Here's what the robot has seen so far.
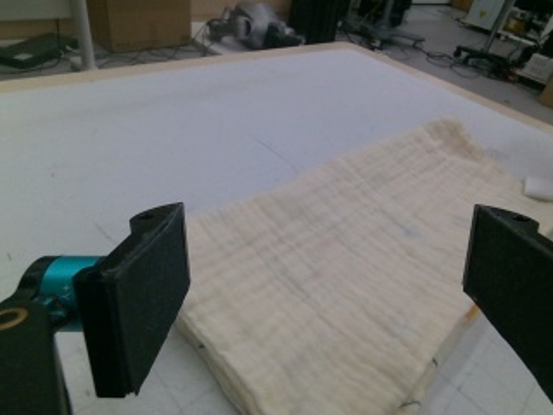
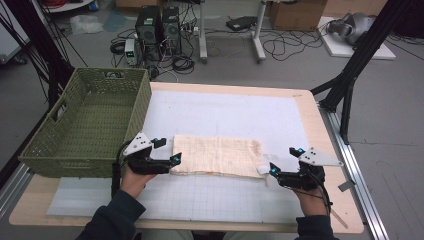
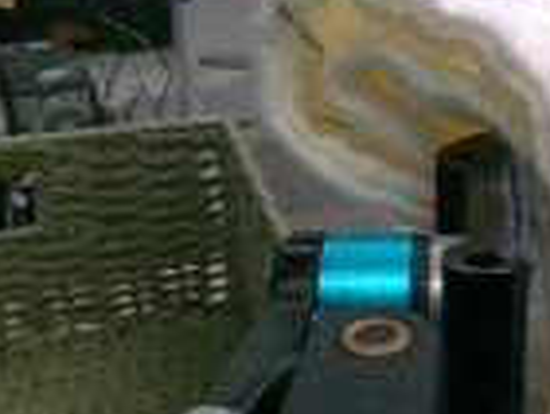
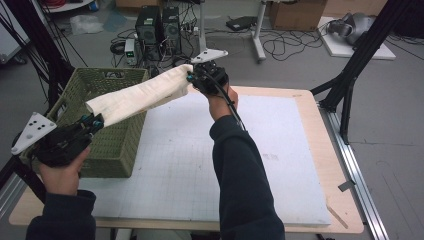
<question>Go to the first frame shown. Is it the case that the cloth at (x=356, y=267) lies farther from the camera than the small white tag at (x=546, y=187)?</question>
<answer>no</answer>
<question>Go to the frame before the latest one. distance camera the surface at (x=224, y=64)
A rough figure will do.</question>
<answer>Around 2743 mm.</answer>
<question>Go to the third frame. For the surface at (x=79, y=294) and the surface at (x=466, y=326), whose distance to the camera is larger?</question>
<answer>Looks like the surface at (x=79, y=294).</answer>
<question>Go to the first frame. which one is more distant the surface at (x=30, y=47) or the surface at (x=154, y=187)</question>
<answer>That's the surface at (x=30, y=47).</answer>
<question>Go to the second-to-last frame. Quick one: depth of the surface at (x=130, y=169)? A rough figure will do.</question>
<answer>I'd estimate 442 mm.</answer>
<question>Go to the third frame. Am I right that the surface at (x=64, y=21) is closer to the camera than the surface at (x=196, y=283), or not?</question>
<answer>no</answer>
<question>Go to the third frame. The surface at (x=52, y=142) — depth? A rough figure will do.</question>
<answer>Estimated at 426 mm.</answer>
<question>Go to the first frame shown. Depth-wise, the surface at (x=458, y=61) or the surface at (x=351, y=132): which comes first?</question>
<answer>It's the surface at (x=351, y=132).</answer>
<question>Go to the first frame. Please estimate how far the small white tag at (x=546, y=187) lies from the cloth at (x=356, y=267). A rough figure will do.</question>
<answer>roughly 196 mm</answer>
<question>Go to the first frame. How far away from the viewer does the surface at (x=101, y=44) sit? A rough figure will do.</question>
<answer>Its depth is about 2157 mm.</answer>
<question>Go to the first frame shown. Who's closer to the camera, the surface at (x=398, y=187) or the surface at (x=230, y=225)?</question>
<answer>It looks like the surface at (x=230, y=225) is nearer.</answer>
